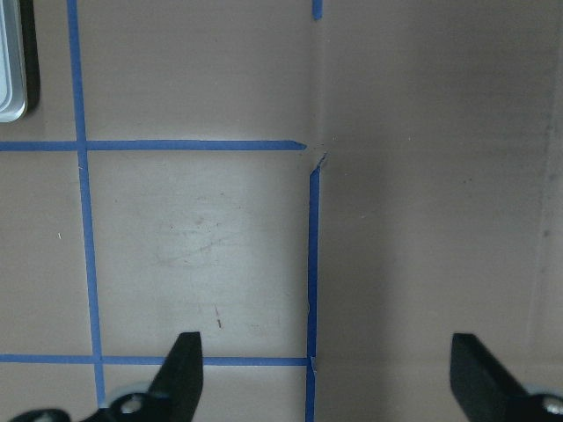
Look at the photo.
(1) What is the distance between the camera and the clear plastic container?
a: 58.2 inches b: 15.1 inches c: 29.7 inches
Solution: b
